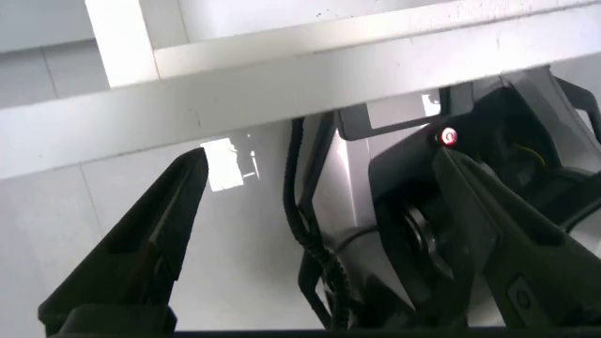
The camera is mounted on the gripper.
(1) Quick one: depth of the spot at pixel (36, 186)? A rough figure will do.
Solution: 56 centimetres.
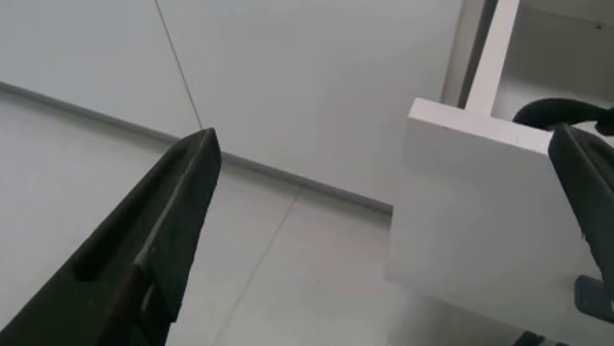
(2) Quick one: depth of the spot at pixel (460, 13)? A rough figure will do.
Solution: 43 centimetres.
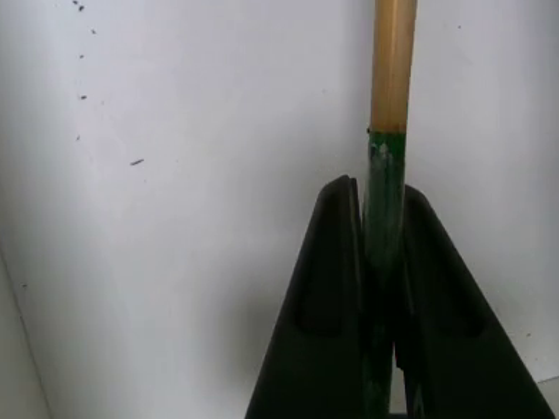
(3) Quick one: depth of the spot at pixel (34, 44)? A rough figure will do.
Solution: 17 centimetres.
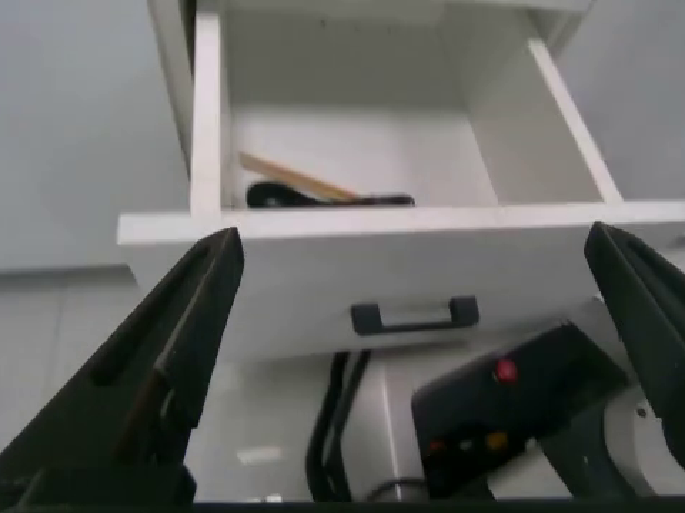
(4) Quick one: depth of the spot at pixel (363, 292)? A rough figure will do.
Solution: 34 centimetres.
